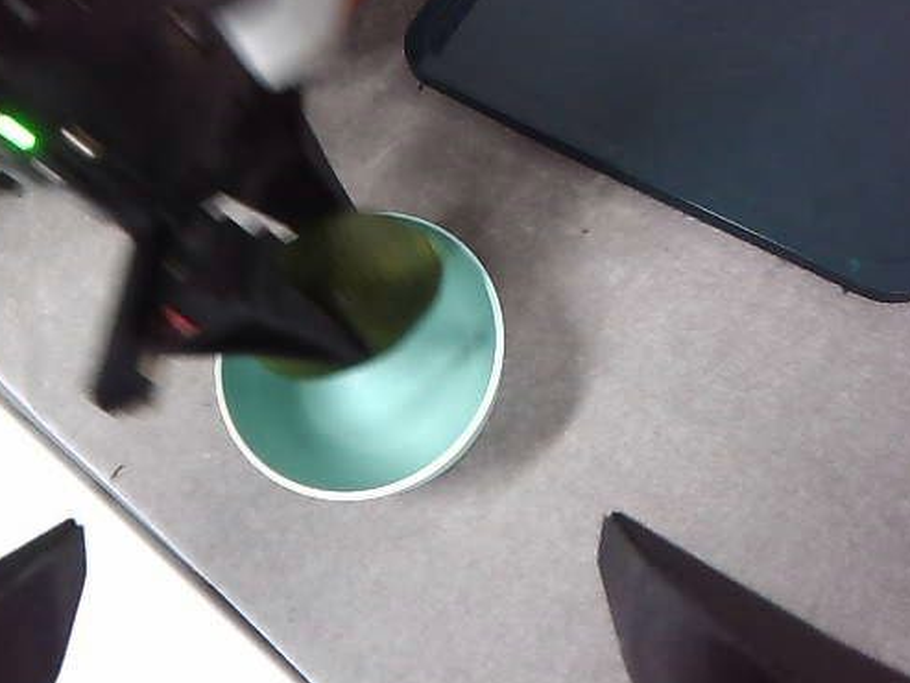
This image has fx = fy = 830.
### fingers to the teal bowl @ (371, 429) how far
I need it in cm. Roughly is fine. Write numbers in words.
Twenty-five centimetres

